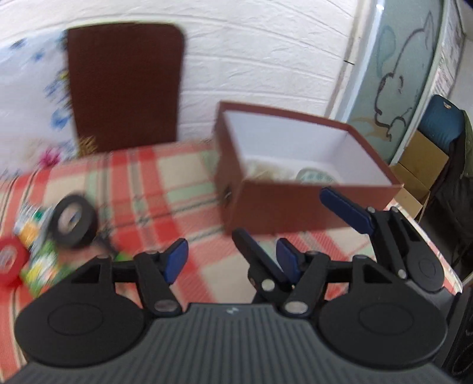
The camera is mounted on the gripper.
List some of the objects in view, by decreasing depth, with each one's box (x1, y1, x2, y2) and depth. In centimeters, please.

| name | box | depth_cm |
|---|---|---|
| cardboard box | [391, 163, 430, 222] | 111.1 |
| brown storage box | [215, 102, 401, 234] | 37.8 |
| brown wooden chair | [67, 23, 184, 152] | 30.9 |
| green snack packet | [114, 252, 133, 261] | 22.1 |
| black tape roll | [49, 194, 98, 248] | 21.8 |

